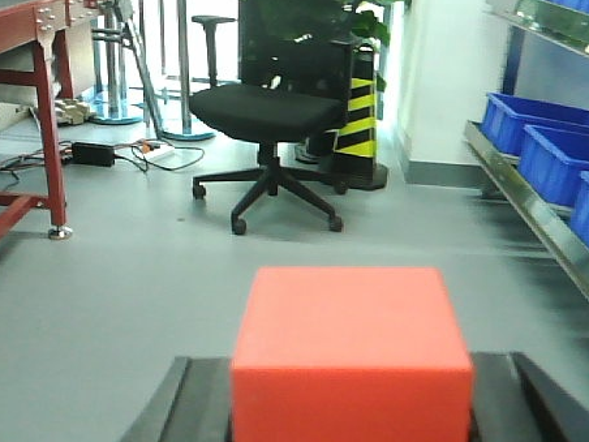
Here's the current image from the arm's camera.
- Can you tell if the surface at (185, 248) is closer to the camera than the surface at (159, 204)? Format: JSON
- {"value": true}
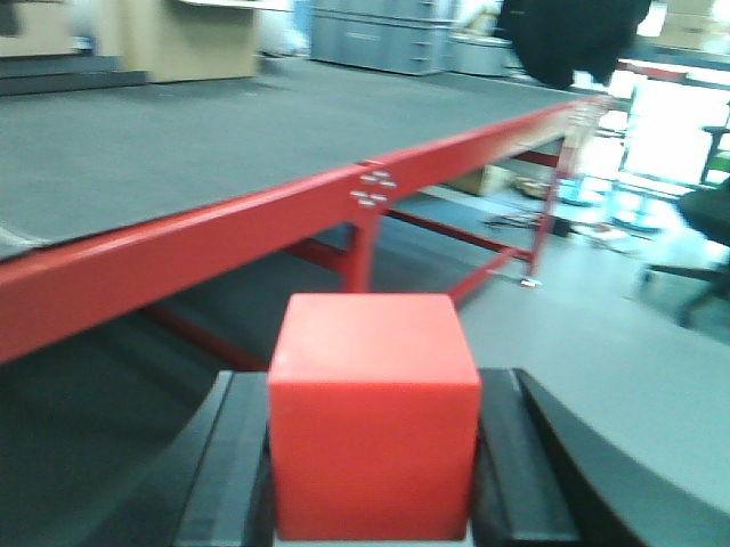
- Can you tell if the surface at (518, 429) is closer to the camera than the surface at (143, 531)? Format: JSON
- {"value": false}
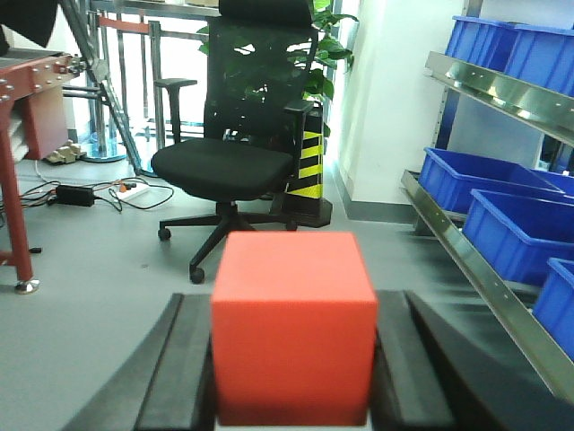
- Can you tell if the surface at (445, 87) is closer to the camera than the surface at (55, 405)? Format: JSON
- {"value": false}
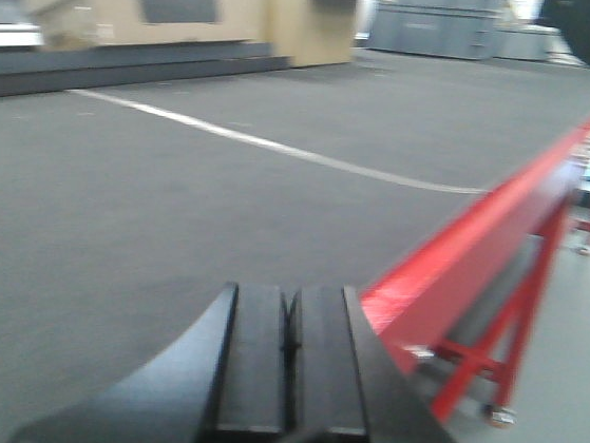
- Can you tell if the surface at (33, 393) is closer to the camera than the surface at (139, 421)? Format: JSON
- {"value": false}
